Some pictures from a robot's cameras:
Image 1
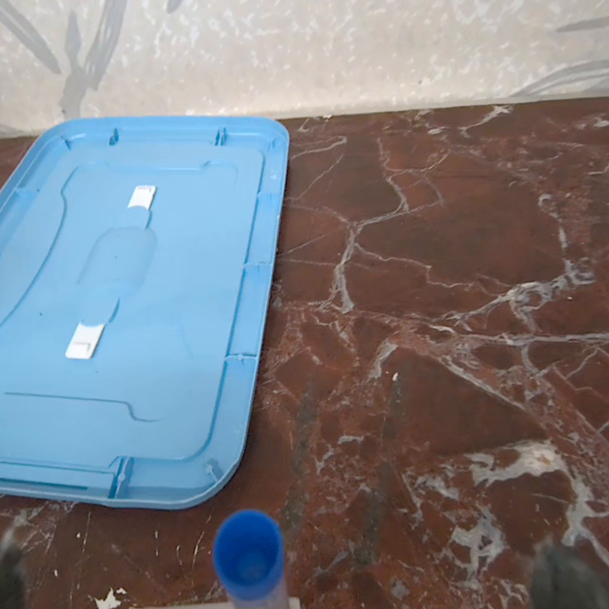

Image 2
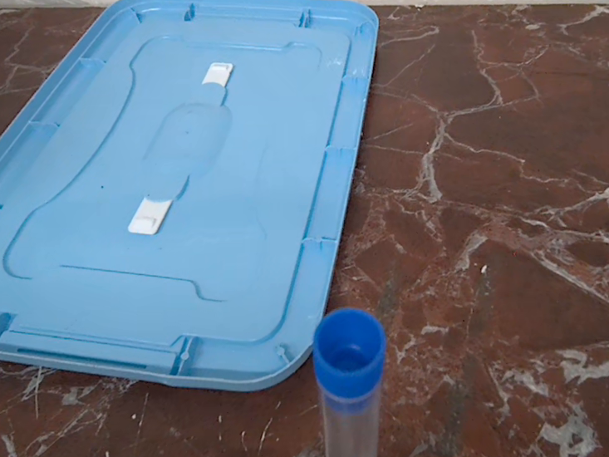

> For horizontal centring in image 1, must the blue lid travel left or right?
right
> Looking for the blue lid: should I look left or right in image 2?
left
